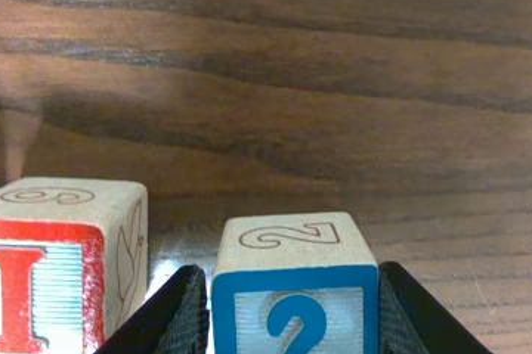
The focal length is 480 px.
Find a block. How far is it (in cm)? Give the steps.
Pixel: (296, 266)
Edges: (212, 302), (377, 302)
Apparent size = 377 - 212 = 165 px
Actual size ≈ 2.8 cm
Depth = focal length * actual size / apparent size = 480 * 2.8 / 165 = 8.1 cm
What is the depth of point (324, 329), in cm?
8.2
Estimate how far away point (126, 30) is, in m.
0.107
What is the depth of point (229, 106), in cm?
11.0
